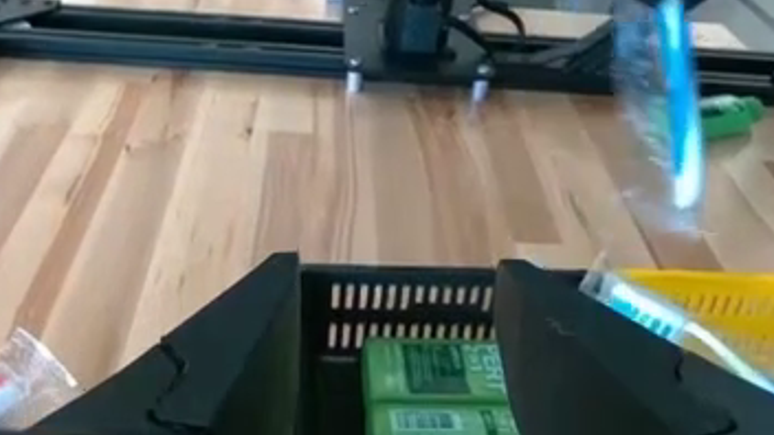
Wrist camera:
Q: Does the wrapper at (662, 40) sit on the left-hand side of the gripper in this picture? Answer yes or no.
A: No
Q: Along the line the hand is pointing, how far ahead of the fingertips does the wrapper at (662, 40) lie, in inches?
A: Approx. 5.2 in
